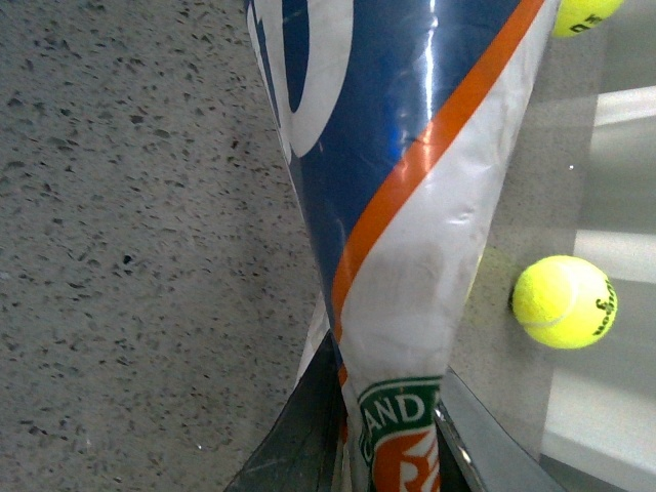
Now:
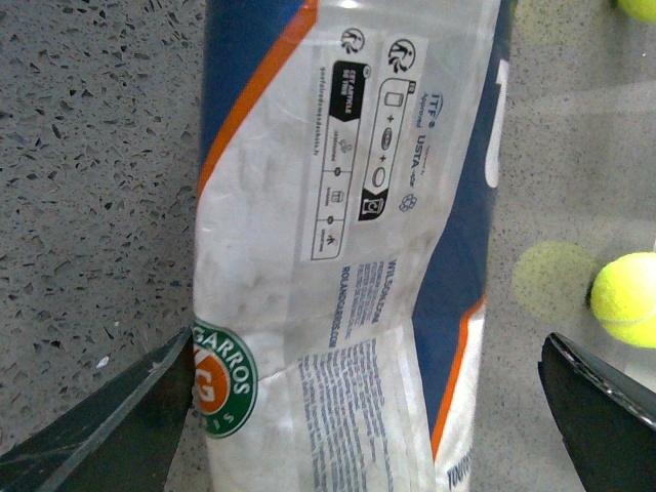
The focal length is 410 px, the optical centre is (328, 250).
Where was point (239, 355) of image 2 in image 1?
moved
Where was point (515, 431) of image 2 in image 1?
hidden
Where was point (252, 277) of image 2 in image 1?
moved
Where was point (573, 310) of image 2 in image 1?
[495, 314]
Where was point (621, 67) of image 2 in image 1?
hidden
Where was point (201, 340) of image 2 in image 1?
moved
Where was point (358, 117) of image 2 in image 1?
moved
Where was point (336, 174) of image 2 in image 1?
moved
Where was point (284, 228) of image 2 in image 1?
moved
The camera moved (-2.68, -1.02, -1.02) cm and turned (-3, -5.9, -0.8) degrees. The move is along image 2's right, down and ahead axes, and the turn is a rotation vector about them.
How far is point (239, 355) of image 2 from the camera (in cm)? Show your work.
Same point in image 1: it moved, so can't triangulate
Estimated depth ~ 8.4 cm
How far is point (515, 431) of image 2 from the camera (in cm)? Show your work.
Same point in image 1: hidden, so can't triangulate
Estimated depth ~ 27.0 cm
